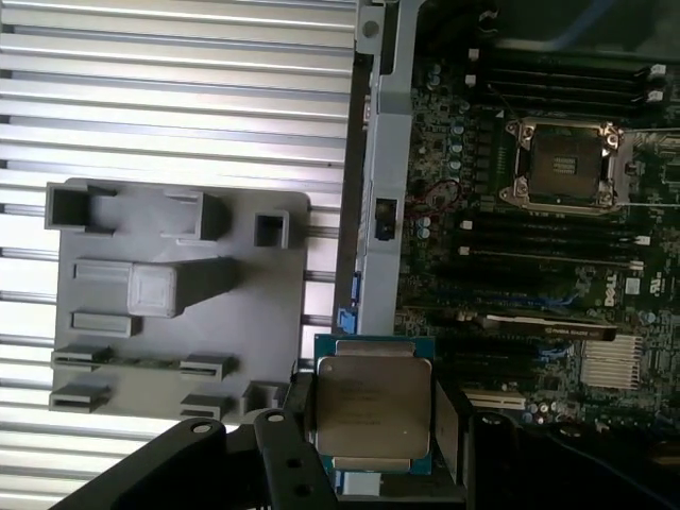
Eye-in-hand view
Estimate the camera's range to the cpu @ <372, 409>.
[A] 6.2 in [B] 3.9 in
[A] 6.2 in
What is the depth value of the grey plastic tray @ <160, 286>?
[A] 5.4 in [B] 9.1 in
[B] 9.1 in
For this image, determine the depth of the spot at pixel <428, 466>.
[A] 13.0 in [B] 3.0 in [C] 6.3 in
[C] 6.3 in
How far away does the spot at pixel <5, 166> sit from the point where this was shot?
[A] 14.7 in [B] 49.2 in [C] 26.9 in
[A] 14.7 in
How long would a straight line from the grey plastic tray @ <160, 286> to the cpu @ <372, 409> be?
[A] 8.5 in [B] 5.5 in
[B] 5.5 in
